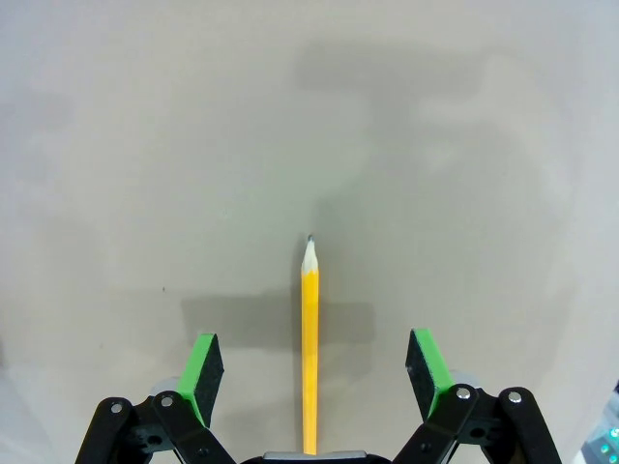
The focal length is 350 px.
**Question:** depth from camera for the pencil @ column 310, row 338
1) 13.6 inches 2) 6.3 inches
**Answer:** 2)

**Question:** Quick one: depth of the surface at column 200, row 377?
1) 7.0 inches 2) 11.4 inches 3) 4.3 inches 4) 2.6 inches
**Answer:** 3)

**Question:** Depth of the surface at column 292, row 272 from the viewer?
1) 4.0 inches 2) 6.1 inches 3) 2.6 inches
**Answer:** 2)

